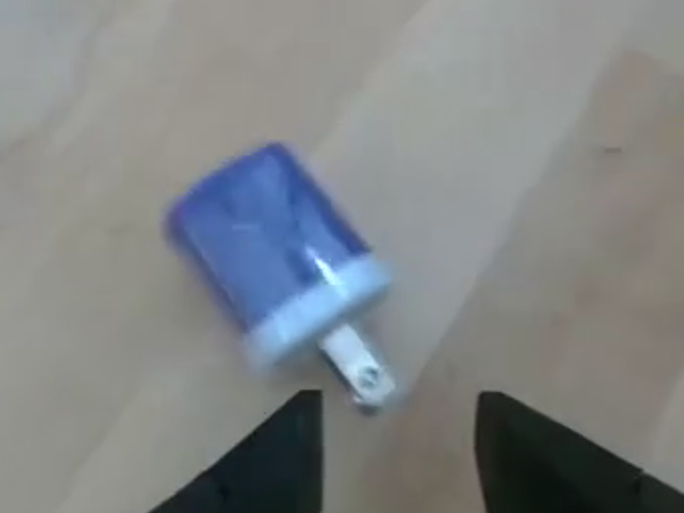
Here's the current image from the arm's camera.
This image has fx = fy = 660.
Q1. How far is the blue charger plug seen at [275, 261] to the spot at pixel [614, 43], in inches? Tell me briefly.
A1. Straight line: 4.0 in.

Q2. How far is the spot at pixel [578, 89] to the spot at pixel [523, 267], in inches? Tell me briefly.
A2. Straight line: 1.8 in.

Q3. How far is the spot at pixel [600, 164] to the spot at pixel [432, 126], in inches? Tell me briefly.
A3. Straight line: 1.5 in.

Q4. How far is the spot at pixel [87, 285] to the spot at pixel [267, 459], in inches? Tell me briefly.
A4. Straight line: 2.9 in.

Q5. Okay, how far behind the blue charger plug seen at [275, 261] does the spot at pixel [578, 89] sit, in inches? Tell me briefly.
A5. 1.6 in farther.

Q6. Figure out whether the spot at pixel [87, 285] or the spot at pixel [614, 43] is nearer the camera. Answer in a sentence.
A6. The spot at pixel [87, 285] is closer to the camera.

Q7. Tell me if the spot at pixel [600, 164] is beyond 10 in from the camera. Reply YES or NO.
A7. NO

